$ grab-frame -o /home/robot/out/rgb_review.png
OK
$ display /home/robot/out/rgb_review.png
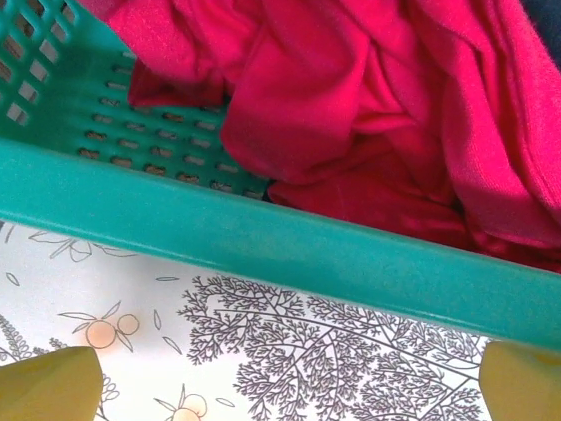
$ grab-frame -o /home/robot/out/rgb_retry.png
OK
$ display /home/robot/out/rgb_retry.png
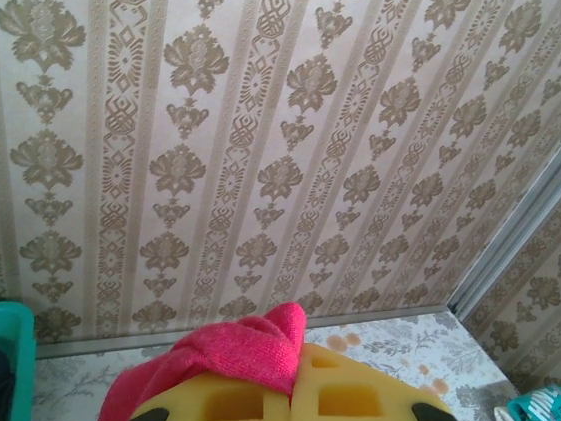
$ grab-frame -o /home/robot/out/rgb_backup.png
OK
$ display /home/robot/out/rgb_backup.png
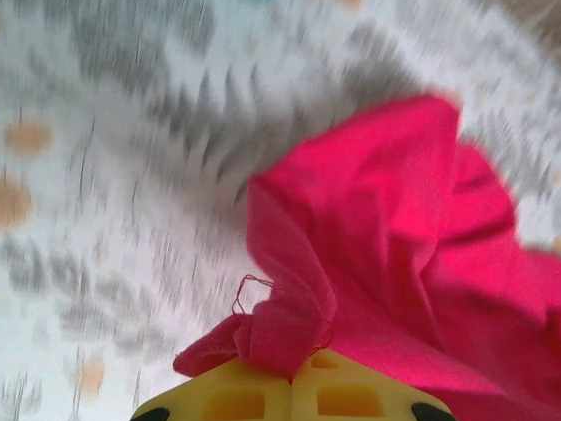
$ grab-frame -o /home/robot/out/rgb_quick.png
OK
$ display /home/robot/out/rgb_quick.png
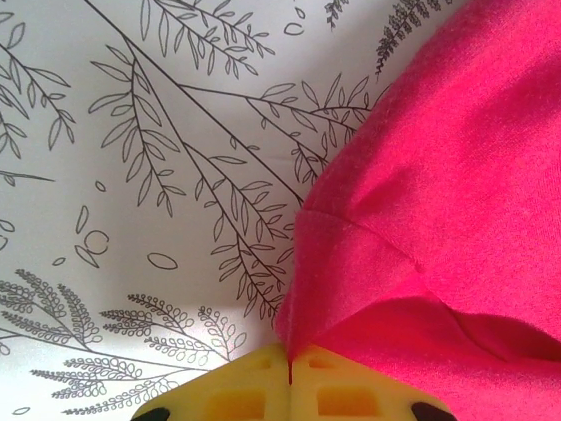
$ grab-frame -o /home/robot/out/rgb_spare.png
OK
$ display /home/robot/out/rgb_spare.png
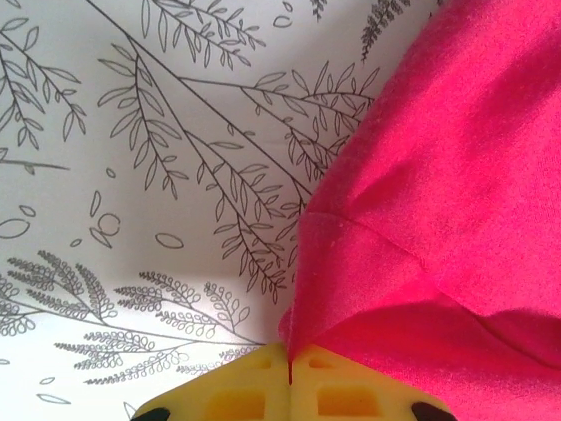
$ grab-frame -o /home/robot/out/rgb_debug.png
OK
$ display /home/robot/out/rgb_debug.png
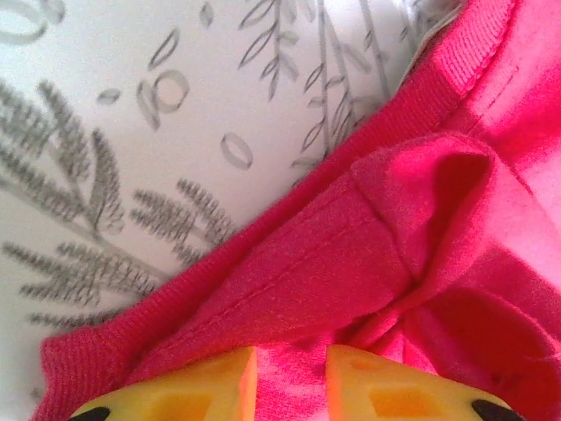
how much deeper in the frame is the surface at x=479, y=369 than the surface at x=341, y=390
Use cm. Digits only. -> 2.9
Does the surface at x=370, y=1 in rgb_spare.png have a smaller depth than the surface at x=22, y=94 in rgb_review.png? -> Yep.
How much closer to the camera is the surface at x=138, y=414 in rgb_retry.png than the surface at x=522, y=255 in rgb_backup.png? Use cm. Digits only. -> 31.4
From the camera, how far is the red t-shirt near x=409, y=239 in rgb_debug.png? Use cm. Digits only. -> 8.8
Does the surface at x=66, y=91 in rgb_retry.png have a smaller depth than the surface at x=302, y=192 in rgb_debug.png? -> Nope.
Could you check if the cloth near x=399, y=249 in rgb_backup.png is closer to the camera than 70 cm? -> Yep.
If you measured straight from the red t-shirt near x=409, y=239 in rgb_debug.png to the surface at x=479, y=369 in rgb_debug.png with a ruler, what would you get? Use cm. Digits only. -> 4.4
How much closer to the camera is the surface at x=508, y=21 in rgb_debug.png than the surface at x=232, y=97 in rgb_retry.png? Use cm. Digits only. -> 36.7
